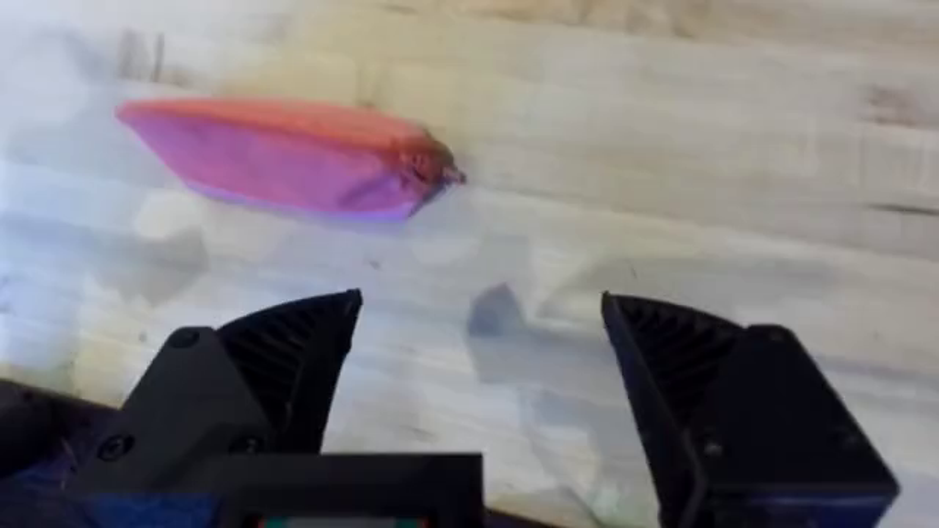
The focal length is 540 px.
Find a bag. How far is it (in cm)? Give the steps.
Position in the image: (280, 153)
Opposite edges: (138, 137), (460, 174)
Apparent size = sqrt((460 - 138)^2 + (174 - 137)^2) = 324 px
Physical size ≈ 23.5 cm
Depth = focal length * physical size / apparent size = 540 * 23.5 / 324 = 39.2 cm
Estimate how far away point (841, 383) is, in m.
0.38
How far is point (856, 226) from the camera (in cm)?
37.7
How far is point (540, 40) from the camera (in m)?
0.42
